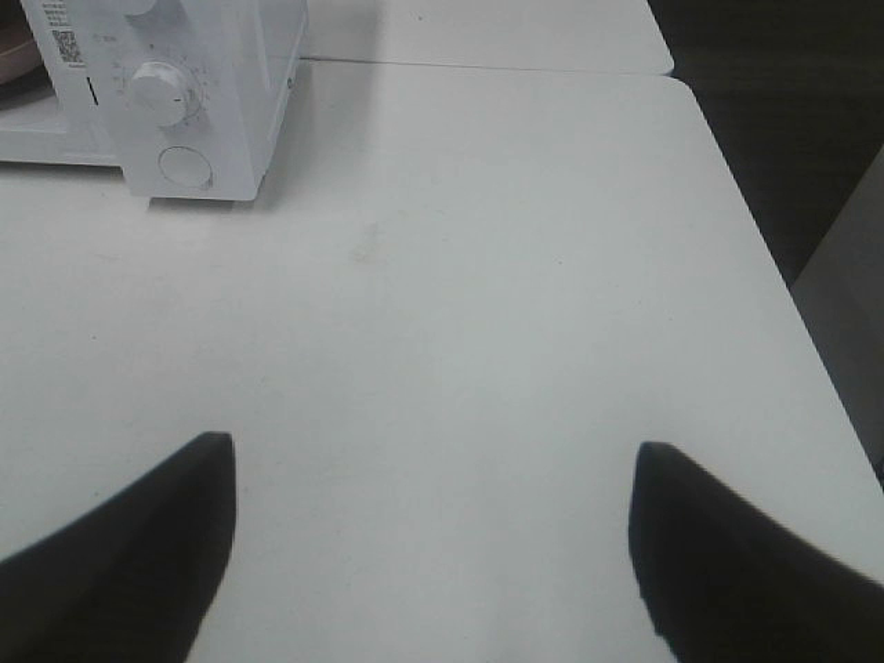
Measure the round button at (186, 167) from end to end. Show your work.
Physical span ~ 3.6 cm
Opposite edges: (159, 167), (210, 167)
Span in pixels = 210 - 159 = 51 px
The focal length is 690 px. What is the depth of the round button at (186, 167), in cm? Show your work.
Distance from the camera = focal length * physical span / span in pixels = 690 * 3.6 / 51 = 48.7 cm
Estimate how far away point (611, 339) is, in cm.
46.6
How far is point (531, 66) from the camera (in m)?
0.707
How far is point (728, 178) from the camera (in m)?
0.597
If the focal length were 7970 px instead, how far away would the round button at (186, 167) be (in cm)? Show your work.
Distance from the camera = focal length * physical span / span in pixels = 7970 * 3.6 / 51 = 562.6 cm
